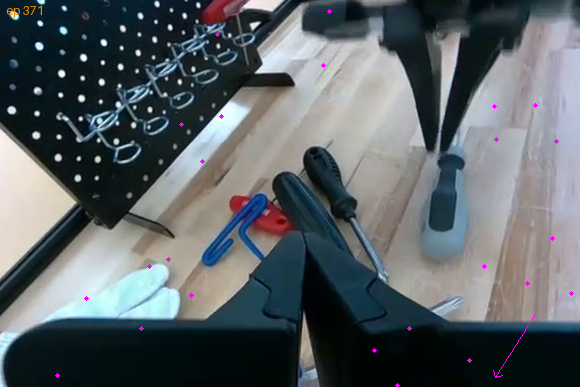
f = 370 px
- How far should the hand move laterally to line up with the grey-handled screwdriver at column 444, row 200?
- 11.6 cm right
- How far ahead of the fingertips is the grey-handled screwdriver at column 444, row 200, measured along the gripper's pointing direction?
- roughly 14.5 cm
